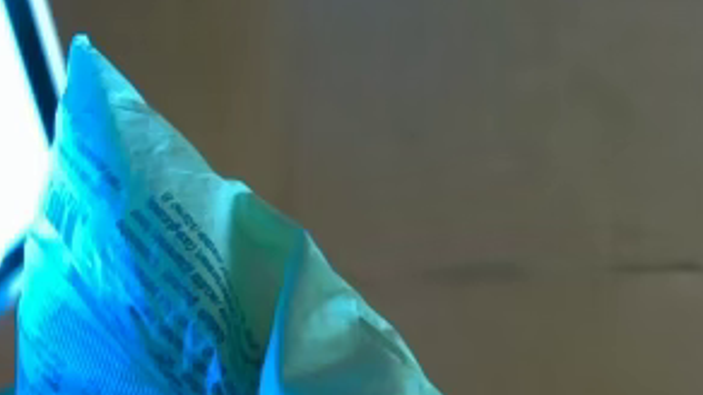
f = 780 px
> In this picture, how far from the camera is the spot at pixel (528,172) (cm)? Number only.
24.1
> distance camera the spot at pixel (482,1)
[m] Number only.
0.223
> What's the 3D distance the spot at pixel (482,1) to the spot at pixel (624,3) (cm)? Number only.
3.9
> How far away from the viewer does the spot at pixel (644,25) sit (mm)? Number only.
223
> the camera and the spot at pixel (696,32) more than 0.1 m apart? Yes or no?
Yes
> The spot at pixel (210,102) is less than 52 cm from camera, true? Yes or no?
Yes
